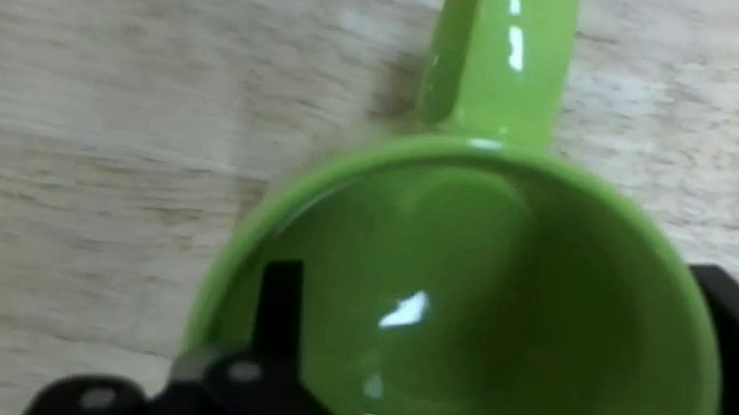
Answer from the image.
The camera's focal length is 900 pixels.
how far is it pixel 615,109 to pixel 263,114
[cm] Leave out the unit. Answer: 9.0
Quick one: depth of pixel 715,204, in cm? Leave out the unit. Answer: 23.7
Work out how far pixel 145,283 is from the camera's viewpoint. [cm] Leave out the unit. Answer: 23.4
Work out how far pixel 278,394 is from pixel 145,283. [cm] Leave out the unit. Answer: 12.7
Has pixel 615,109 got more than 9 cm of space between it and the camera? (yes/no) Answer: yes
